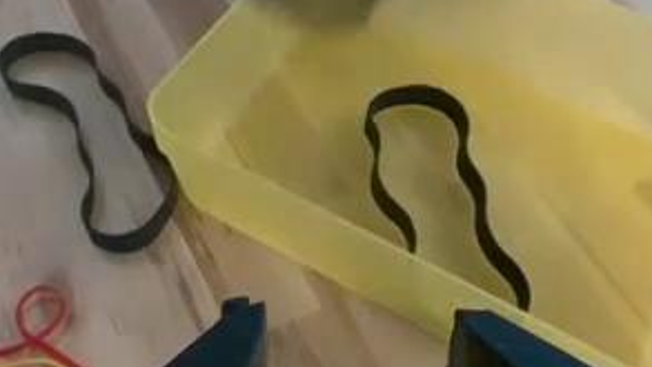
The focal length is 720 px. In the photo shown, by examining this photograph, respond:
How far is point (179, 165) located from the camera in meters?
0.336

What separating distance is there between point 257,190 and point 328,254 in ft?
0.149

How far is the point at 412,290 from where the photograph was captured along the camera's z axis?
31.0 centimetres

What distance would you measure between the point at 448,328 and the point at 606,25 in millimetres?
189

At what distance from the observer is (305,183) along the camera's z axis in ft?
1.248

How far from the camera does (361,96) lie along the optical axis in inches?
16.40

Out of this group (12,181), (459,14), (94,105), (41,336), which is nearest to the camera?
(41,336)

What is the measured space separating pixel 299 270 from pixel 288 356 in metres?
0.044

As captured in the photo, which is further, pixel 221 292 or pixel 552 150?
pixel 552 150

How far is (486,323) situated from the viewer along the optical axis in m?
0.097

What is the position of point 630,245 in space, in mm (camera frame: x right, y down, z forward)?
(155, 32, 375)

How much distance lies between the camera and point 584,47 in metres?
0.412

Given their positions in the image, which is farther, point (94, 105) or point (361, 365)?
point (94, 105)

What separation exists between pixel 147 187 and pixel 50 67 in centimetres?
10.3

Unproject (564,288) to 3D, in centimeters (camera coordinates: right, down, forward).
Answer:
(11.6, 5.1, 35.8)

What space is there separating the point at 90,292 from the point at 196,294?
0.050m

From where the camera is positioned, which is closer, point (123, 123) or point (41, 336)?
point (41, 336)

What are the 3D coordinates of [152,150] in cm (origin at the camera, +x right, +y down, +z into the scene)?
(-9.3, -1.8, 38.4)

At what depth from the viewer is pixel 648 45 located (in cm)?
39.0

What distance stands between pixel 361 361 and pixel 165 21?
238mm

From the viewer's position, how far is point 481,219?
368mm

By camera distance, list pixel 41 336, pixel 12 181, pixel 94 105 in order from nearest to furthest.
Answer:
pixel 41 336 → pixel 12 181 → pixel 94 105

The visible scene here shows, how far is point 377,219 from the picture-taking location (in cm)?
37.3
